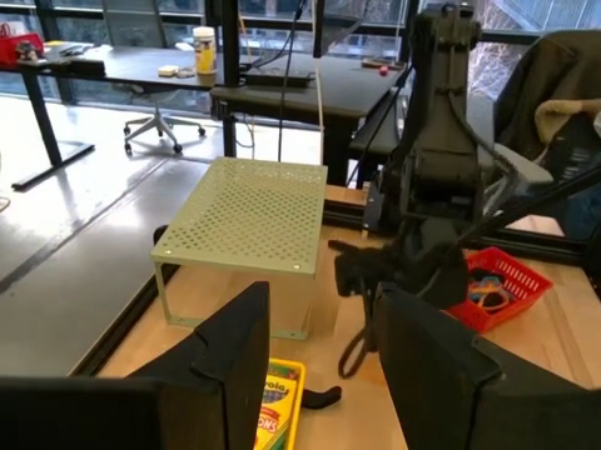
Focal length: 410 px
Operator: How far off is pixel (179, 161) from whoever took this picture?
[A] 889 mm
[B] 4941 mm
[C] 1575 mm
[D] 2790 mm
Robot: D
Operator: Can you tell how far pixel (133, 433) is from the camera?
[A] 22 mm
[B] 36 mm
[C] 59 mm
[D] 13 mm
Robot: B
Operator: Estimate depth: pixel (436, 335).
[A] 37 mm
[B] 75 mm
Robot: B
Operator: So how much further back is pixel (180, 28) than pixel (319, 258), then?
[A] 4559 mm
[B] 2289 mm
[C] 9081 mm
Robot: B
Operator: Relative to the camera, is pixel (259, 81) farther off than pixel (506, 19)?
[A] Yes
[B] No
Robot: B
